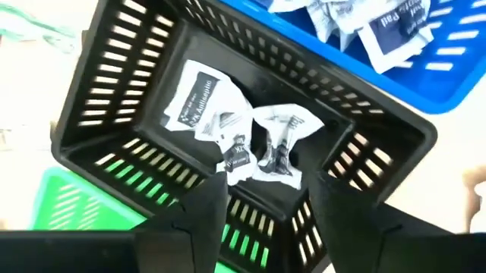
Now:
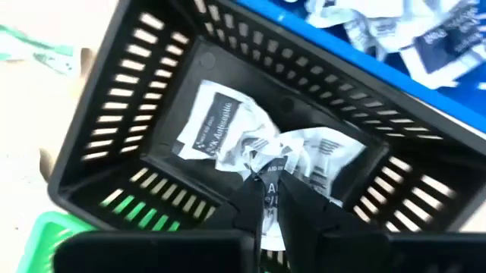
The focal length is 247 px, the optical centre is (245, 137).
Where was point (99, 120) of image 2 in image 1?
[92, 91]
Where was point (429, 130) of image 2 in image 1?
[371, 104]
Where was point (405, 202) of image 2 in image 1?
[358, 171]
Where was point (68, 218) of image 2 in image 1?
[68, 173]
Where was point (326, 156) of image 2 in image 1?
[290, 130]
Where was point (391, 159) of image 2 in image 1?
[355, 135]
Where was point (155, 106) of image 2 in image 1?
[145, 83]
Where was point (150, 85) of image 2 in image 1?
[139, 63]
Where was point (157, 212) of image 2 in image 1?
[143, 174]
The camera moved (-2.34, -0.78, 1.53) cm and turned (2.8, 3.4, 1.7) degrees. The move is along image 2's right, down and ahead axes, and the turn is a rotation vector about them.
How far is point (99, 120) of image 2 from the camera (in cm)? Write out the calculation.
Same point in image 1: (92, 91)
Lens distortion: small
Without the rotation = (92, 91) rotated by (-2.8, -3.4, -1.7) degrees = (71, 107)
Shift in x = 71 - 99 = -28 px
Pixels from centre = 71 - 245 = -174 px
Depth = (focal length * move right - pixels from centre * move ahead) / shift = (247 * (-2.34) - (-174) * 1.53) / (-28) = (-577.98 - (-266.22)) / (-28) = -311.76 / (-28) = 11.1 cm
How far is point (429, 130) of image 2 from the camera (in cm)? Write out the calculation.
Same point in image 1: (371, 104)
Lens distortion: small
Without the rotation = (371, 104) rotated by (-2.8, -3.4, -1.7) degrees = (352, 114)
Shift in x = 352 - 429 = -77 px
Pixels from centre = 352 - 245 = 107 px
Depth = (focal length * move right - pixels from centre * move ahead) / shift = (247 * (-2.34) - 107 * 1.53) / (-77) = (-577.98 - 163.71) / (-77) = -741.69 / (-77) = 9.6 cm
